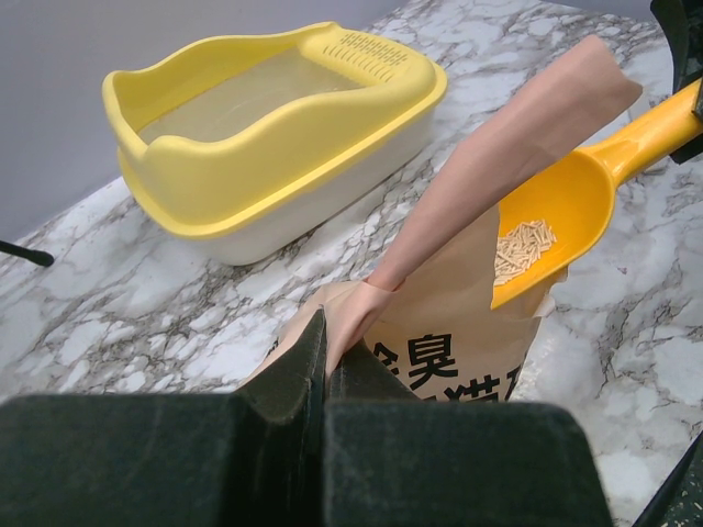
distance camera pixel <645, 32> Approx. 596 millimetres.
From this vantage point, how far off is pixel <504, 177>? Approx. 90 millimetres.
Report the depth value at pixel <28, 357>. Approx. 461 millimetres.
What is the true 3D distance from pixel <504, 177> to pixel <419, 129>? Approx. 420 millimetres.
What distance separates pixel <419, 129> from the camera? Approx. 484 millimetres.
Tell me the distance between the camera and pixel <28, 315>. Approx. 500 millimetres.
What is the range offset of pixel <155, 317> behind pixel <320, 396>? Approx. 379 millimetres.
How far does pixel <28, 357> sit from pixel <28, 315>? Approx. 64 millimetres.
